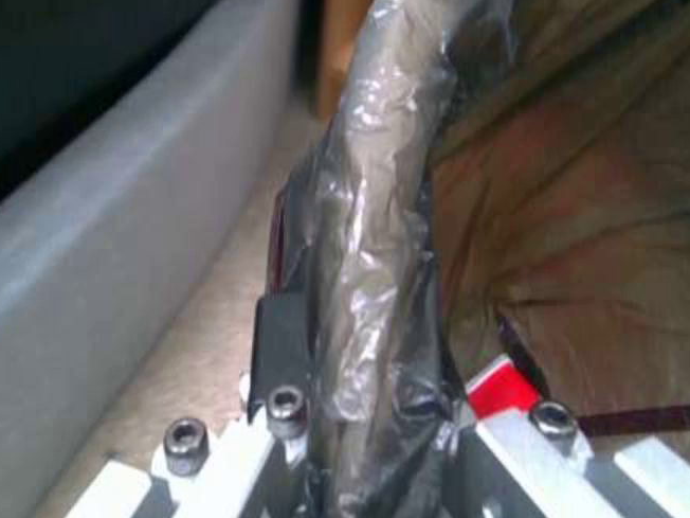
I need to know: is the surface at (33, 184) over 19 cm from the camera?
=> yep
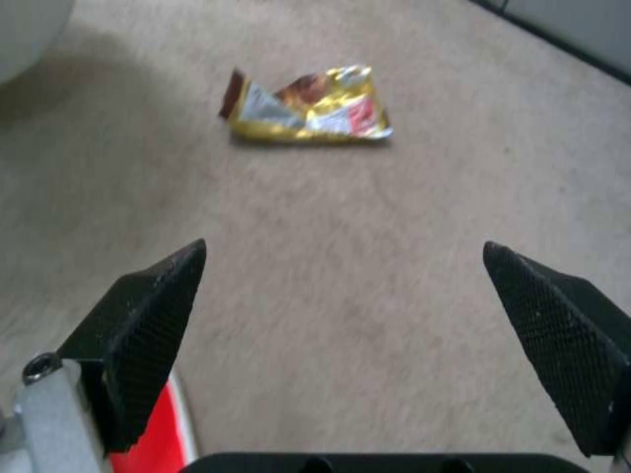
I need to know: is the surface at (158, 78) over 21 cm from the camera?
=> yep
